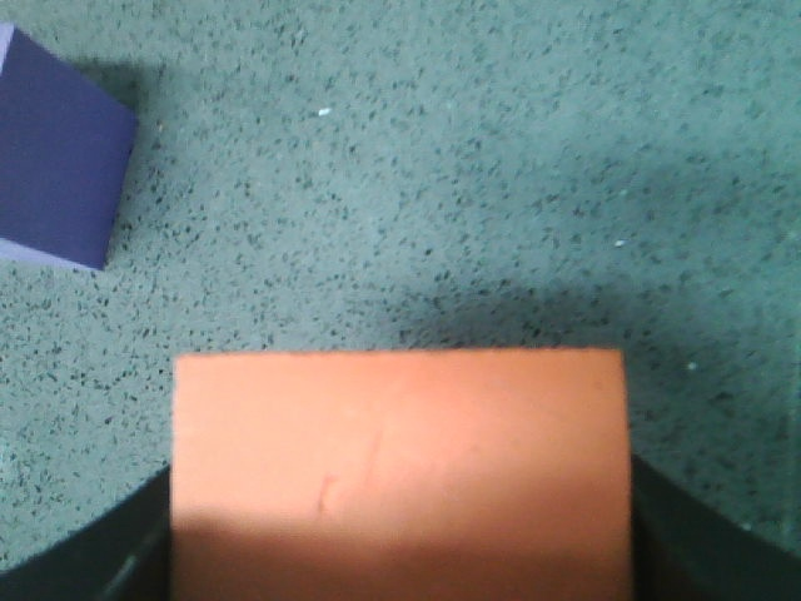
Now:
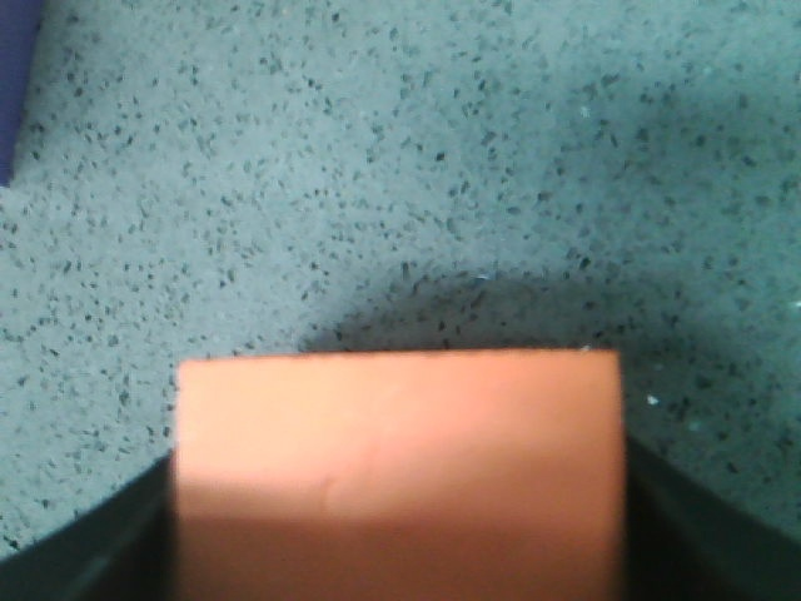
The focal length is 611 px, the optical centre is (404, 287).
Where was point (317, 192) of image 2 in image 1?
[337, 276]
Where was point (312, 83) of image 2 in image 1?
[335, 196]
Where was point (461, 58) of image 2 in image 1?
[445, 179]
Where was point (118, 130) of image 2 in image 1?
[188, 229]
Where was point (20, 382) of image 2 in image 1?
[106, 421]
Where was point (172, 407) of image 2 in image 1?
hidden
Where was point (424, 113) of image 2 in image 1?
[418, 219]
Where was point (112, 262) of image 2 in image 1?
[180, 328]
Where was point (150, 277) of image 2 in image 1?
[209, 340]
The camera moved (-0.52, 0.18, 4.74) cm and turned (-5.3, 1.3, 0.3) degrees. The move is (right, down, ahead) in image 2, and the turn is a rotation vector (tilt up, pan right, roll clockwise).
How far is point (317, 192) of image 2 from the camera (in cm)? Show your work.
In image 1: (337, 276)
Lens distortion: small
Without the rotation = (337, 276) rotated by (5.3, -1.3, -0.3) degrees = (322, 219)
Disparity in y = 219 - 192 = 27 px
Pixels from centre = 219 - 287 = -68 px
Depth = (focal length * move down - pixels from centre * move ahead) / disparity = (611 * 0.18 - (-68) * 4.74) / 27 = (109.98 - (-322.32)) / 27 = 432.3 / 27 = 16.0 cm
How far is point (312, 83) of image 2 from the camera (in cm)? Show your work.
In image 1: (335, 196)
Lens distortion: small
Without the rotation = (335, 196) rotated by (5.3, -1.3, -0.3) degrees = (319, 137)
Disparity in y = 137 - 83 = 54 px
Pixels from centre = 137 - 287 = -150 px
Depth = (focal length * move down - pixels from centre * move ahead) / disparity = (611 * 0.18 - (-150) * 4.74) / 54 = (109.98 - (-711)) / 54 = 820.98 / 54 = 15.2 cm
